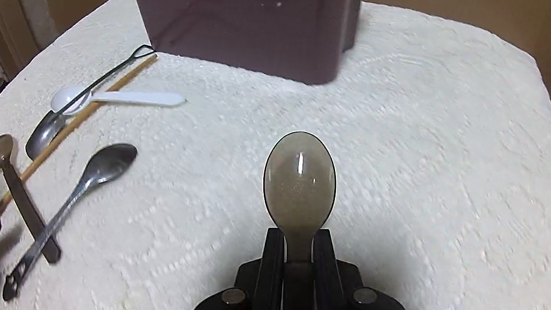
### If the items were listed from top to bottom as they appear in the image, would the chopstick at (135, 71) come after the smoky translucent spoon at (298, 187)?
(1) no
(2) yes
1

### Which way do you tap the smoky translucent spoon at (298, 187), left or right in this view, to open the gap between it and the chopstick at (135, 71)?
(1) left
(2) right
2

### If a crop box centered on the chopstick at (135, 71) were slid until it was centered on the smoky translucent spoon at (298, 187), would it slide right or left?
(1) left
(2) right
2

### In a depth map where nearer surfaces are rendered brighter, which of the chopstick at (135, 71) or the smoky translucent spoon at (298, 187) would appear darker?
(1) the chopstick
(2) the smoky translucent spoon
1

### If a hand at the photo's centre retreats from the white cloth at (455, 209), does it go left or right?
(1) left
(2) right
1

